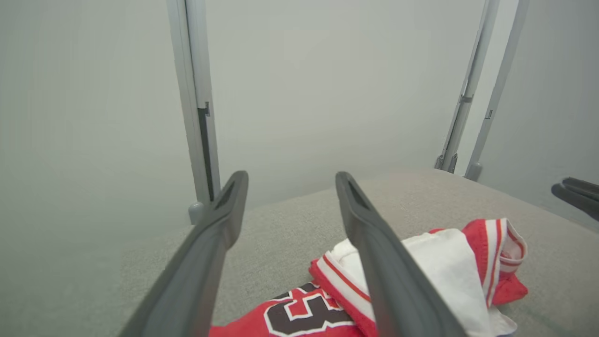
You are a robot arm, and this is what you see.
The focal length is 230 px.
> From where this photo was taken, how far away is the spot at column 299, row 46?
approximately 57.2 centimeters
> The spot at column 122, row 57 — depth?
approximately 42.3 centimeters
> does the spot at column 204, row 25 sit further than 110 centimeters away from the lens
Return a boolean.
false
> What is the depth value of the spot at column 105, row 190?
approximately 49.1 centimeters
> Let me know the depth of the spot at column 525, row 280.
approximately 26.1 centimeters
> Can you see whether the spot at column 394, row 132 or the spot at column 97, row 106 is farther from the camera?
the spot at column 394, row 132
